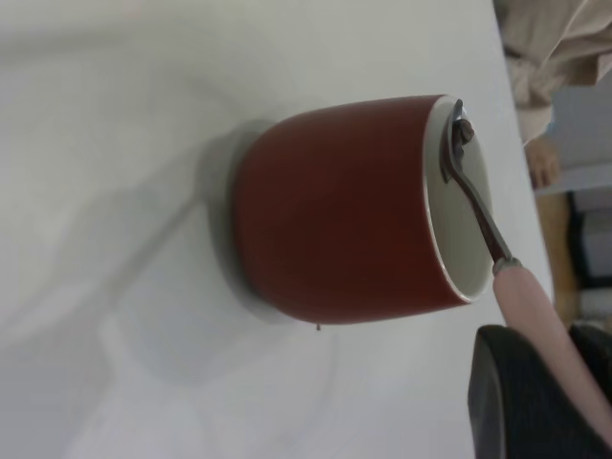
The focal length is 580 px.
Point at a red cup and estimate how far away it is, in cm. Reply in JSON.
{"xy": [354, 233], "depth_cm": 19.9}
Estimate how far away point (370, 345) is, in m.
0.34
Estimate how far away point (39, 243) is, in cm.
17.5
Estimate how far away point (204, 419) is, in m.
0.22
